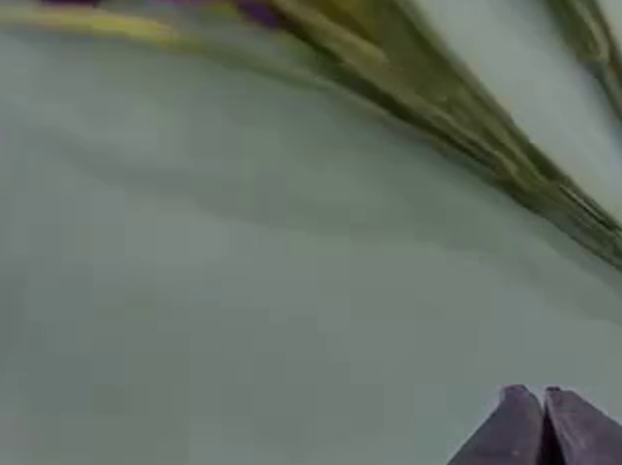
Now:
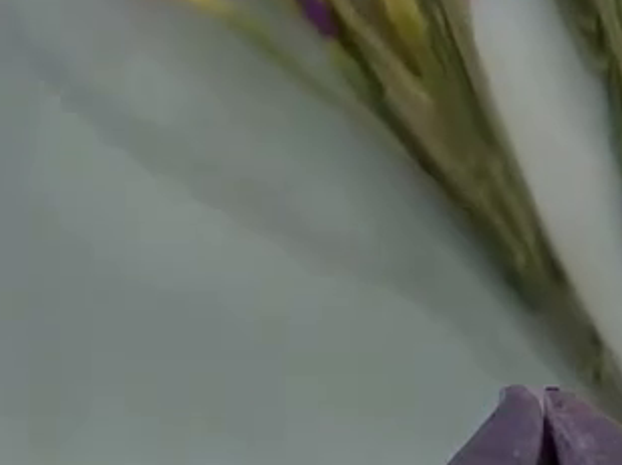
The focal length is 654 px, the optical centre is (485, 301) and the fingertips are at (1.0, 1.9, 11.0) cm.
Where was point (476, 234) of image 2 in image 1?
[463, 159]
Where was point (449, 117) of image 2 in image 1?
[407, 64]
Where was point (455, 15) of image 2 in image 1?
out of view
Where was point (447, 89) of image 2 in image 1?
[397, 39]
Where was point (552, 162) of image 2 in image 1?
[511, 72]
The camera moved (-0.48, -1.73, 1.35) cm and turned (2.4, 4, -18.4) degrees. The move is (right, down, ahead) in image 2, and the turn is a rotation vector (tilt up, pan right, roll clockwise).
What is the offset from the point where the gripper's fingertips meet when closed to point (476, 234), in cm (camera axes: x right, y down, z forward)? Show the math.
Match in image 1: (463, 159)
Lens distortion: small
Without the rotation = (463, 159) rotated by (-2.4, -4, 18.4) degrees = (460, 180)
Disparity in y = 180 - 234 = -54 px
Pixels from centre = 180 - 301 = -121 px
Depth = (focal length * move down - pixels from centre * move ahead) / disparity = (654 * (-1.73) - (-121) * 1.35) / (-54) = (-1131.42 - (-163.35)) / (-54) = -968.07 / (-54) = 17.9 cm
Right of the camera = (x - centre x) * depth / focal length = (476 - 485) * 17.9 / 654 = -0.2 cm
Down from the camera = (y - centre y) * depth / focal length = (234 - 301) * 17.9 / 654 = -1.8 cm
From the fingertips = (right, down, depth) - fingertips = (-0.2, -1.8, 17.9) - (1.0, 1.9, 11.0) = (-1.2, -3.7, 6.9) cm
Between the fingers? no
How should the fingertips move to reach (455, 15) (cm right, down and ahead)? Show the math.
Match in image 1: out of view, so can't triangulate
Estimated depth: about 17.7 cm
Right of the camera = (x - centre x) * depth / focal length = (455 - 485) * 17.7 / 654 = -0.8 cm
Down from the camera = (y - centre y) * depth / focal length = (15 - 301) * 17.7 / 654 = -7.7 cm
From the fingertips = (right, down, depth) - fingertips = (-0.8, -7.7, 17.7) - (1.0, 1.9, 11.0) = (-1.8, -9.6, 6.7) cm
Between the fingers? no
